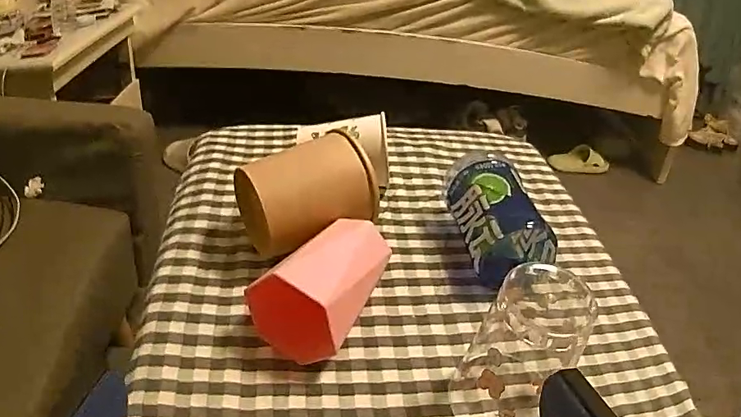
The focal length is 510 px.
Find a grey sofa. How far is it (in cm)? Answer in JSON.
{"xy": [16, 357], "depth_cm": 52.3}
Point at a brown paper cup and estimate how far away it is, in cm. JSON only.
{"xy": [306, 196], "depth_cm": 35.6}
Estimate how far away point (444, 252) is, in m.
0.41
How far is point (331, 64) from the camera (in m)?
1.40
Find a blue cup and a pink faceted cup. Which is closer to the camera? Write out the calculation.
Blue cup: at (499, 217), depth ≈ 35.3 cm
Pink faceted cup: at (316, 290), depth ≈ 28.5 cm
Depths: 28.5 < 35.3
Closer: pink faceted cup
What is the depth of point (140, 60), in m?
1.40
